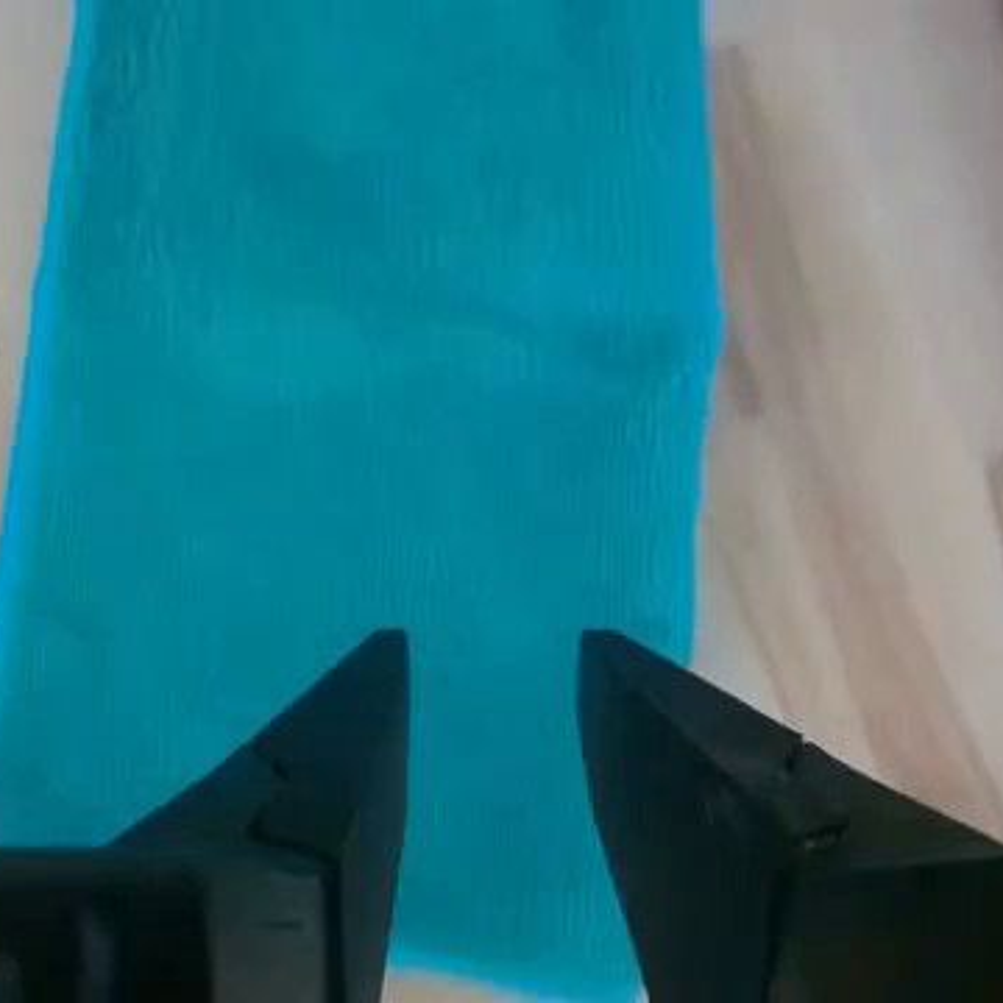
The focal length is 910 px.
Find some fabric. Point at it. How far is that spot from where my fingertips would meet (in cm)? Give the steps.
Where the fingertips would meet: pixel (496, 658), depth ≈ 10.9 cm
Fabric: pixel (377, 324), depth ≈ 21.2 cm
Ahead = object depth - fingertip depth = 21.2 - 10.9 = 10.3 cm
Right of the fingertips ≈ -1.8 cm
Down from the fingertips ≈ -6.1 cm
Straight-line distance = sqrt(ahead^2 + right^2 + down^2) = sqrt(10.3^2 + (-1.8)^2 + (-6.1)^2) = 12.1 cm
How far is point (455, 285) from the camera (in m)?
0.21
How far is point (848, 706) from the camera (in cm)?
21.8
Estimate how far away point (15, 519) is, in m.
0.22
